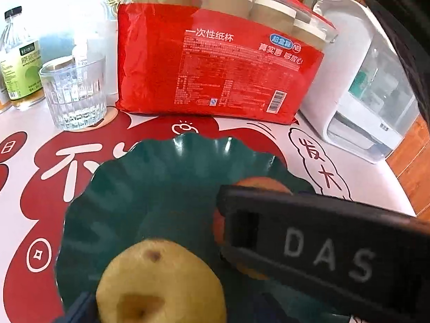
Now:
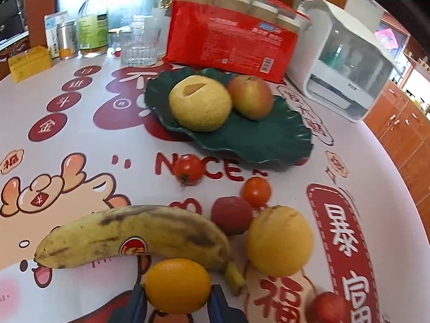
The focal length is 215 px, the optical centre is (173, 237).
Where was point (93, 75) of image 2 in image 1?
[12, 161]
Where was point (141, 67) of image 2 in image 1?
[80, 132]
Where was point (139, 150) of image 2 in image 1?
out of view
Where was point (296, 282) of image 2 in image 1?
out of view
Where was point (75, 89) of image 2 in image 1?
out of view
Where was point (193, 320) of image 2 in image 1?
out of view
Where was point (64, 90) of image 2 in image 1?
out of view
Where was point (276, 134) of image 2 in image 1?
[298, 292]
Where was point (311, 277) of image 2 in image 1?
out of view
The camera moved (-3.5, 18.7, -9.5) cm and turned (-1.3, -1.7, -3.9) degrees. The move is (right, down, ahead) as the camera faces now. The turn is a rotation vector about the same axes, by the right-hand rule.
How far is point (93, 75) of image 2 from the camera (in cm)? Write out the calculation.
Same point in image 1: (12, 161)
Lens distortion: too large to triangulate
Depth ≈ 29.2 cm
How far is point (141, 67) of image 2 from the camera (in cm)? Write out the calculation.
Same point in image 1: (80, 132)
Lens distortion: too large to triangulate
Depth ≈ 31.7 cm
